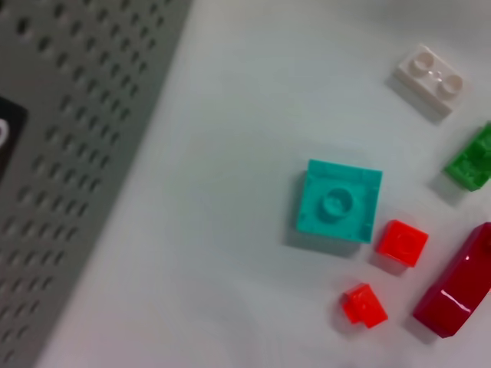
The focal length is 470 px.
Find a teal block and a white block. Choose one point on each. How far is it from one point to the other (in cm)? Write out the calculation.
Teal block: at (338, 207), depth ≈ 20.4 cm
White block: at (423, 72), depth ≈ 20.9 cm
Gap in the image plane ≈ 7.1 cm
Depth gap = 20.9 - 20.4 = 0.5 cm
Distance = sqrt(gap in the image plane^2 + depth gap^2) = sqrt(7.1^2 + 0.5^2) = 7.1 cm
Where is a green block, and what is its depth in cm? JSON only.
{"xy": [469, 169], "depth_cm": 20.1}
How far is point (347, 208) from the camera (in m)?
0.204
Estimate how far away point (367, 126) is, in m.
0.216
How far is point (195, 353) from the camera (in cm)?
20.7
